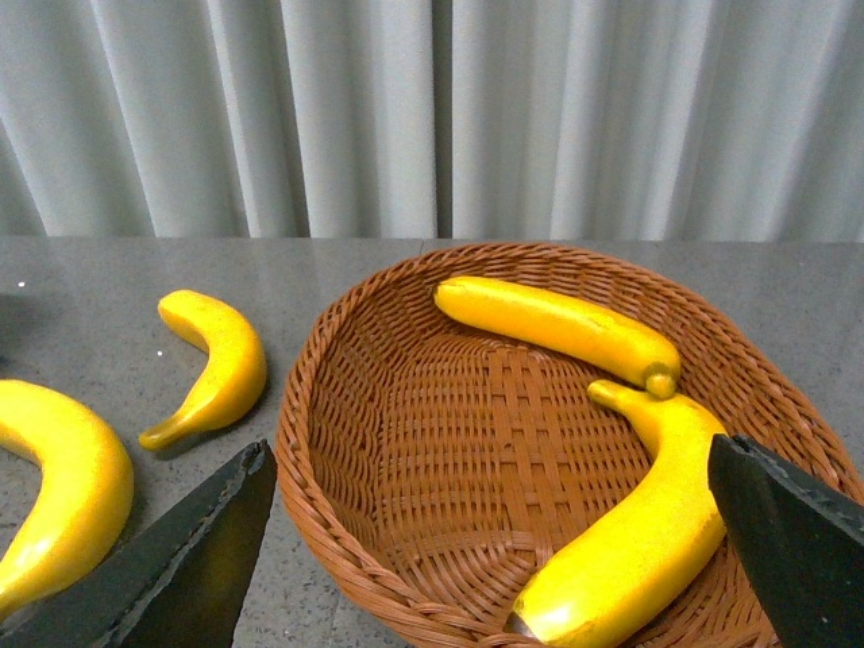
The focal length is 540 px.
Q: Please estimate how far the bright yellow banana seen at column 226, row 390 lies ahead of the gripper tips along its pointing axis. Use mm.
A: 199 mm.
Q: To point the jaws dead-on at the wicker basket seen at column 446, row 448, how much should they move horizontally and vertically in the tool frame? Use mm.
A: Left 1 mm, then down 150 mm.
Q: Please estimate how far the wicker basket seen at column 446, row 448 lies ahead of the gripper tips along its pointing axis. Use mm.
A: 165 mm.
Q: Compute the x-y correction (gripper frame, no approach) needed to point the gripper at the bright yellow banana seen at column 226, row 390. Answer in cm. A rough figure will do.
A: Left 14 cm, then down 13 cm.
